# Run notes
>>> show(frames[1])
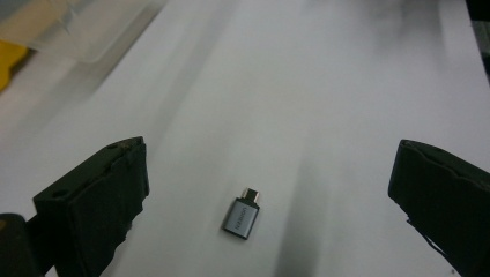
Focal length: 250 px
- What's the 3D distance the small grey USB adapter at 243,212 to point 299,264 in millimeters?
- 38 millimetres.
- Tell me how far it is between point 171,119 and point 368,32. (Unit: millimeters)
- 197 millimetres.
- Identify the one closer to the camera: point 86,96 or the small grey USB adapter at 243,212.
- The small grey USB adapter at 243,212.
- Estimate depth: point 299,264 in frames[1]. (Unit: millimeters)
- 126 millimetres.
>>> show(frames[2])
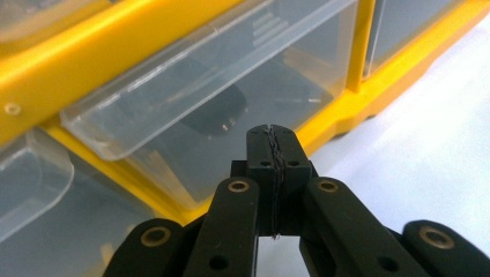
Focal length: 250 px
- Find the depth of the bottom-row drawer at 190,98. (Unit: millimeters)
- 69 millimetres.
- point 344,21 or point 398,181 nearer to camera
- Point 344,21.
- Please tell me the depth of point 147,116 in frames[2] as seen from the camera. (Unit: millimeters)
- 65 millimetres.
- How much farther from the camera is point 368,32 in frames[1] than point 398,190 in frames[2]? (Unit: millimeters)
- 100 millimetres.
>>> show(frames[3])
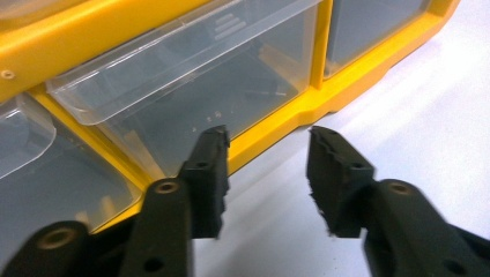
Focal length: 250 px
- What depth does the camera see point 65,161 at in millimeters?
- 94 millimetres.
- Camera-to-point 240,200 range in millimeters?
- 152 millimetres.
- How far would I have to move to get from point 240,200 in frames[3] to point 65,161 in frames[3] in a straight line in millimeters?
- 92 millimetres.
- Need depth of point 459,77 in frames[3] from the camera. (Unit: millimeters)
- 184 millimetres.
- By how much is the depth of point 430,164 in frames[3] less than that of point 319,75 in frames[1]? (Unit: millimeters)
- 49 millimetres.
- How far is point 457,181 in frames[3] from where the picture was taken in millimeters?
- 142 millimetres.
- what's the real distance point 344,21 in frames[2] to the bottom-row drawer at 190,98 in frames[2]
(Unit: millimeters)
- 74 millimetres.
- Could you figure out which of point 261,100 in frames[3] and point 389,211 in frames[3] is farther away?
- Point 261,100 in frames[3].
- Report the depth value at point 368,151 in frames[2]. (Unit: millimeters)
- 148 millimetres.
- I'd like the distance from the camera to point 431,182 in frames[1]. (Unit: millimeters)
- 73 millimetres.
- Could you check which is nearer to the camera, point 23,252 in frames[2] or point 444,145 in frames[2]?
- Point 23,252 in frames[2].
